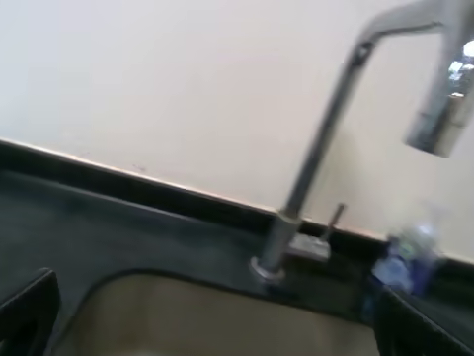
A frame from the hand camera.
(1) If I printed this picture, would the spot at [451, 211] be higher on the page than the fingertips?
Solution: Yes.
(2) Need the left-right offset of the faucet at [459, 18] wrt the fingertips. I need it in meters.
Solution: Roughly 0.155 meters to the right.
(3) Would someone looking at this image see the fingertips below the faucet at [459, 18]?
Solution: Yes.
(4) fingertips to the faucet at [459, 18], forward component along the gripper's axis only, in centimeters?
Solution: About 16.8 centimeters along the axis.
